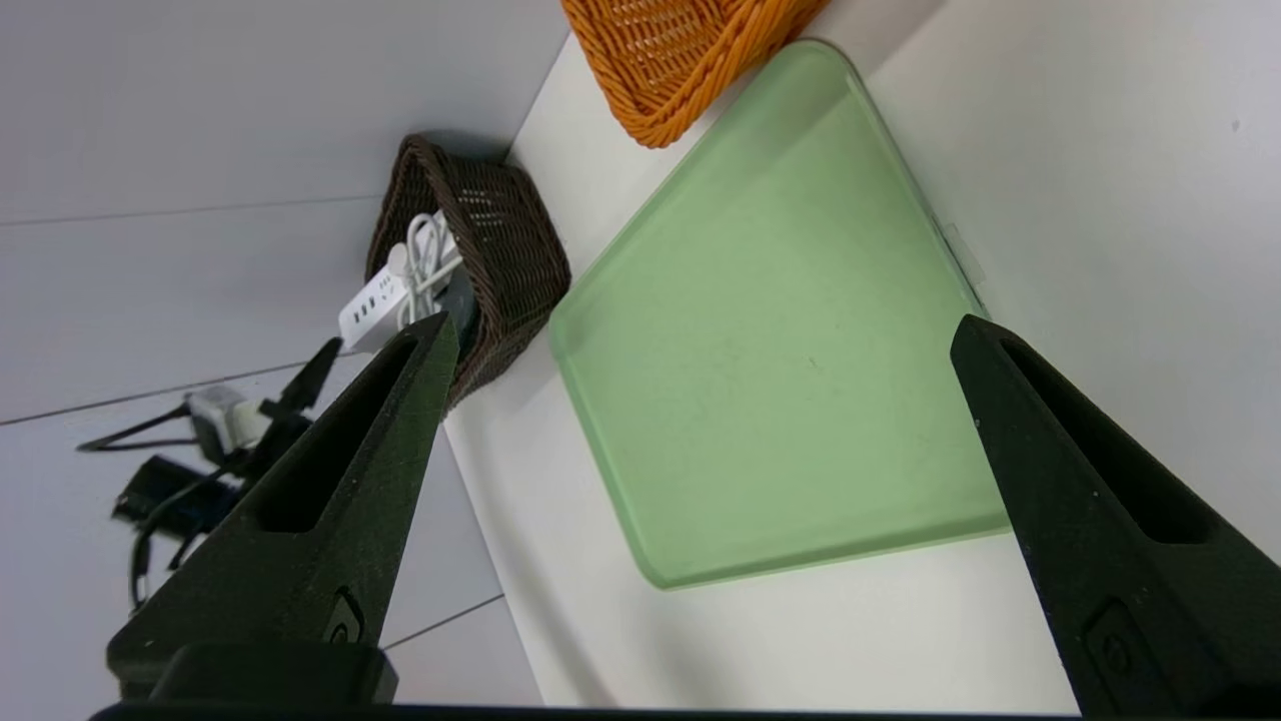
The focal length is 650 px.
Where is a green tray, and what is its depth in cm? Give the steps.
Pixel: (754, 323)
Endpoints: (693, 148), (855, 555)
Span in pixels = sqrt((855 - 693)^2 + (555 - 148)^2) = 438 px
Physical span ≈ 27.5 cm
Distance from the camera = focal length * physical span / span in pixels = 650 * 27.5 / 438 = 40.8 cm
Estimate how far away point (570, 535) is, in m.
0.701
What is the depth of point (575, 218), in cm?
55.6
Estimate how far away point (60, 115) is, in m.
0.402
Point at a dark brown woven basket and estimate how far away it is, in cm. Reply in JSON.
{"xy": [482, 191], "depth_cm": 54.9}
